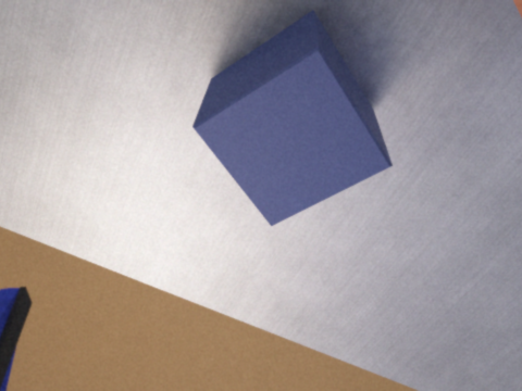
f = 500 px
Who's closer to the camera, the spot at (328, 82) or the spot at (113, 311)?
spot at (328, 82)
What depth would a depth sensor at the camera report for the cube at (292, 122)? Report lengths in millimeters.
132
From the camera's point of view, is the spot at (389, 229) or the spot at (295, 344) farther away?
spot at (295, 344)
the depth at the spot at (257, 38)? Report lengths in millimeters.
159
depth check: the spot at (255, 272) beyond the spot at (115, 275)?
No
